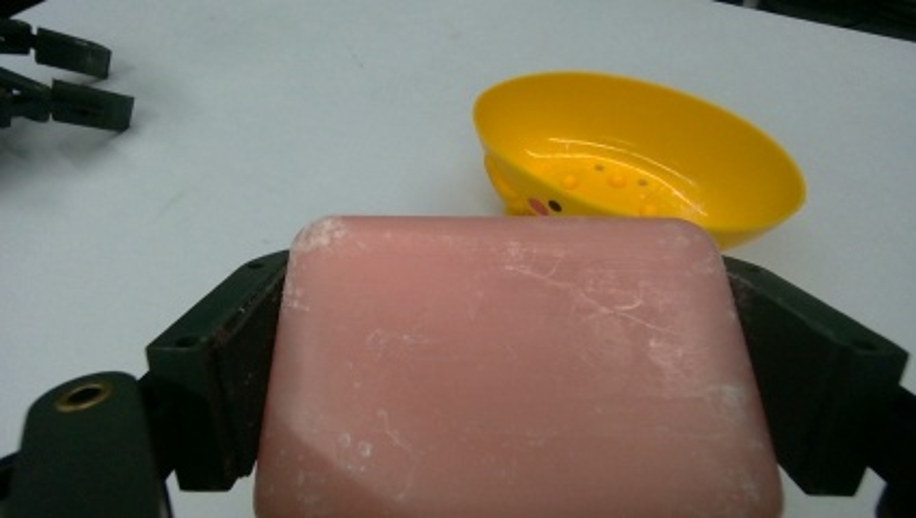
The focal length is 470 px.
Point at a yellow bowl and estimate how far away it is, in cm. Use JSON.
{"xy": [608, 145], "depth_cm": 21.4}
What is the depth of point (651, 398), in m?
0.065
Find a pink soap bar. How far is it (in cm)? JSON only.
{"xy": [513, 374], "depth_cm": 6.6}
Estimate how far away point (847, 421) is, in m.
0.064
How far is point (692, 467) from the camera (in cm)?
6.1
